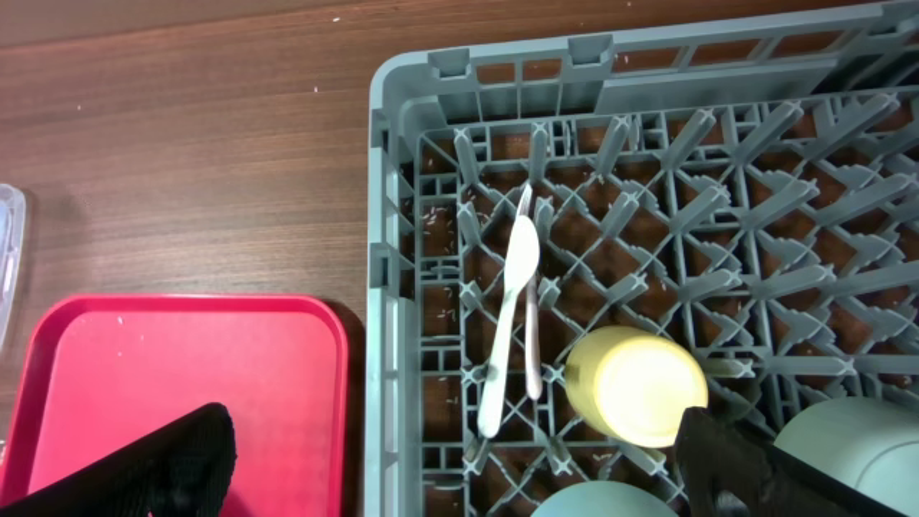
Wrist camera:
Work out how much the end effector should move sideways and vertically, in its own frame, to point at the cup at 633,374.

92 millimetres right / 84 millimetres down

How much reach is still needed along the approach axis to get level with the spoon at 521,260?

224 millimetres

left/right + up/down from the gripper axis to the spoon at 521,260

45 millimetres right / 66 millimetres down

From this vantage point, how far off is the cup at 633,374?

241 millimetres

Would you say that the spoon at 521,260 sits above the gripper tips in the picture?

yes

